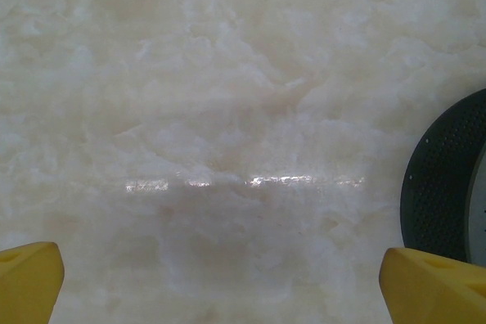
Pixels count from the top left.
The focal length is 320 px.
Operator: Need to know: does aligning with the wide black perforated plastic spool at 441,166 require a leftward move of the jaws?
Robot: no
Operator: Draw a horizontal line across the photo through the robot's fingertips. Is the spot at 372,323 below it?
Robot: Yes.
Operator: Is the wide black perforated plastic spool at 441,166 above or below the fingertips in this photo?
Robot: In the photo, the wide black perforated plastic spool at 441,166 is above the fingertips.
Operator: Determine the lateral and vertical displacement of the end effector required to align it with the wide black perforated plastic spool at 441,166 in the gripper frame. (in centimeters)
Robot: It's 15.4cm to the right and 4.0cm down in the gripper's frame.
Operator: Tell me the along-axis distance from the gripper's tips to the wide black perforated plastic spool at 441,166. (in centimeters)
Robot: Roughly 12.6cm ahead of the tips.
